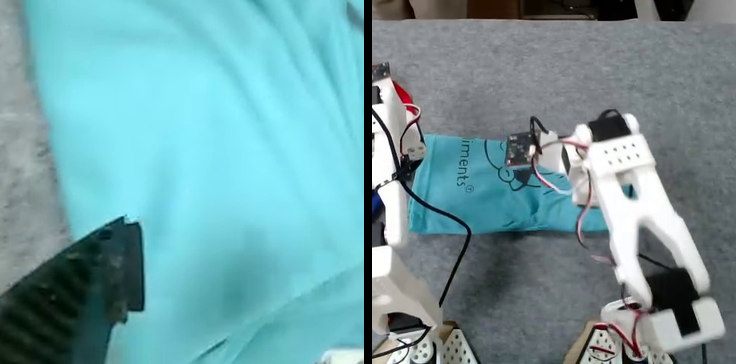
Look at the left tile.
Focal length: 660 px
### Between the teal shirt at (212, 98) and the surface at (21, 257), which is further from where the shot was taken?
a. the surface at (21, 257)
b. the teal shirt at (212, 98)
a

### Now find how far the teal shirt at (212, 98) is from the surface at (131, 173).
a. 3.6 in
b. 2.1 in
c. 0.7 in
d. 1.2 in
d

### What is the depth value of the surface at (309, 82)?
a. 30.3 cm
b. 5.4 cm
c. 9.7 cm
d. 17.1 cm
d

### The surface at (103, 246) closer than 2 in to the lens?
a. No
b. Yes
a

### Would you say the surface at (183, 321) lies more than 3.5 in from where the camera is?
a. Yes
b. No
a

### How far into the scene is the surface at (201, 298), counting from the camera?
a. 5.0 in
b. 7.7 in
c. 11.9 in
b

